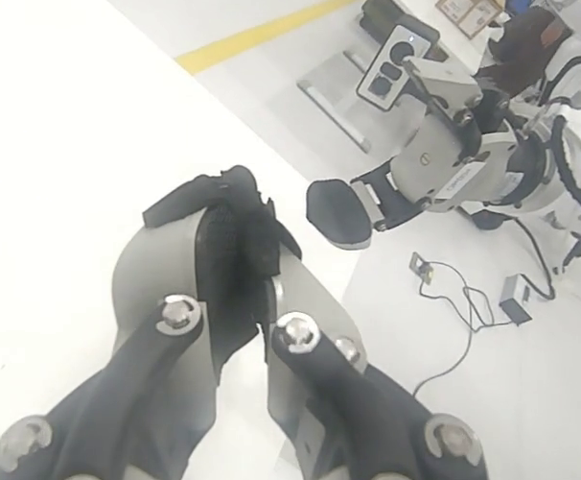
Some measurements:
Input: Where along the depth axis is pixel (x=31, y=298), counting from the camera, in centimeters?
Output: 33.5cm
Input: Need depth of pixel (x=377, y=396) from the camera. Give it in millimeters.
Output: 82mm
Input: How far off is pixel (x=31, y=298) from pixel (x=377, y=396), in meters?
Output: 0.344m
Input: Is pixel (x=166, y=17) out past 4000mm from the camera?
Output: No
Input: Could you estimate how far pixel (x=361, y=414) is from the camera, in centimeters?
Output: 7.7cm
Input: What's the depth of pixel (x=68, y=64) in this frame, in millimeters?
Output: 481mm
